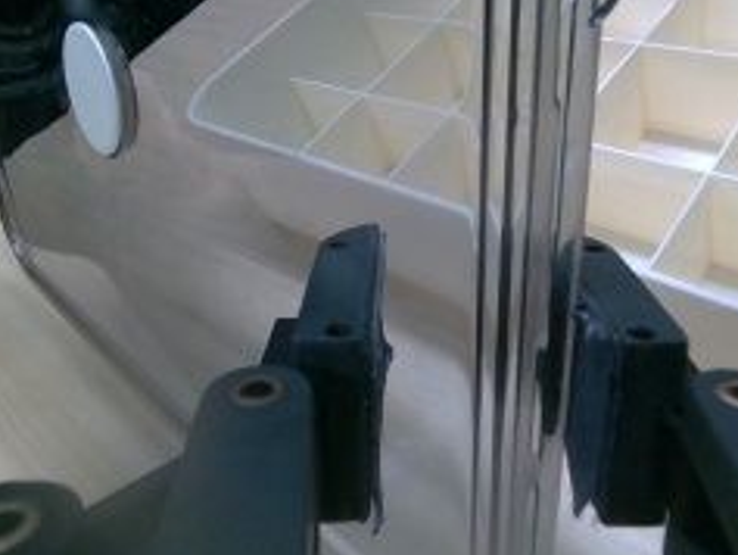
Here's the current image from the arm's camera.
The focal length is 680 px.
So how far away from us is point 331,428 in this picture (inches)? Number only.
3.0

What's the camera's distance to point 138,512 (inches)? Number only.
2.6

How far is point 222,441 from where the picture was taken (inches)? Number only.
2.6

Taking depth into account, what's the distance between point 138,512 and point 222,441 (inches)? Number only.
0.4

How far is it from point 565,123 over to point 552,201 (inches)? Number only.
0.3

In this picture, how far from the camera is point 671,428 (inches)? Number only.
2.9

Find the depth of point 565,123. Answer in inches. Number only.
2.8

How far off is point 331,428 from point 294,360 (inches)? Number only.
0.3

